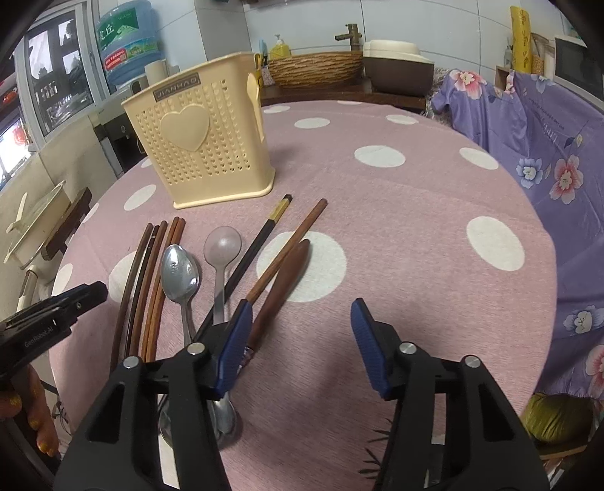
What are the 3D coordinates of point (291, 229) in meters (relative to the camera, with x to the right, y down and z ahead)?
(-0.009, -0.013, 0.205)

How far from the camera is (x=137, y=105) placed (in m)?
0.158

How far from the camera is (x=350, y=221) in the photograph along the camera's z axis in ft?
0.672

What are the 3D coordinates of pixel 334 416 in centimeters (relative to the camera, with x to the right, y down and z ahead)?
(1.8, 9.4, 10.1)

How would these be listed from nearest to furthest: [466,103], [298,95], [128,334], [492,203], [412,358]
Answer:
[412,358], [128,334], [492,203], [466,103], [298,95]

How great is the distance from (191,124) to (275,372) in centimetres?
22.0

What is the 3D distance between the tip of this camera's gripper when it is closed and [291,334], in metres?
0.025

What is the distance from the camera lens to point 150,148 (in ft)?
0.651

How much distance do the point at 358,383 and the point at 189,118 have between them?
0.825 ft

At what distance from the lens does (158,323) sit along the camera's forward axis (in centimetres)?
15.3

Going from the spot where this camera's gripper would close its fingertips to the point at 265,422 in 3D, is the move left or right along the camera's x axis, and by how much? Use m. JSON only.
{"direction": "left", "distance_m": 0.021}

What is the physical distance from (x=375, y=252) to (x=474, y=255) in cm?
9.1

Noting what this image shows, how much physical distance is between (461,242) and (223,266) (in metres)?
0.206

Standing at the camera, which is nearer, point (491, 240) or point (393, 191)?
point (491, 240)

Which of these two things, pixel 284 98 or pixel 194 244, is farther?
pixel 284 98

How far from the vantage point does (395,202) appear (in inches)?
8.45

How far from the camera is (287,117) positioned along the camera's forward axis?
0.458 m

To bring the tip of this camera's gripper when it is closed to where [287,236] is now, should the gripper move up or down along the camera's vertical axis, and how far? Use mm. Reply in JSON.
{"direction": "up", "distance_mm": 43}

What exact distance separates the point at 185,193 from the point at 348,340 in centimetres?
23.8

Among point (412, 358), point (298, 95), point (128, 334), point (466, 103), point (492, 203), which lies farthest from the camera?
point (298, 95)

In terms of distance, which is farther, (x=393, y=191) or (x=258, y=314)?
(x=393, y=191)

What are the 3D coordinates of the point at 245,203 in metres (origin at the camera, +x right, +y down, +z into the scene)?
(-0.060, -0.044, 0.246)

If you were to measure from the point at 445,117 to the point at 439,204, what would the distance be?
0.586 m

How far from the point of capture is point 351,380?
0.377 feet

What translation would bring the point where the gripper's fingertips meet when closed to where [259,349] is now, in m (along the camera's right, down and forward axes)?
(-0.027, 0.030, 0.006)

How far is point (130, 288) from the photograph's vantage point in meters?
0.181

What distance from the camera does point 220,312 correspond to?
0.152m
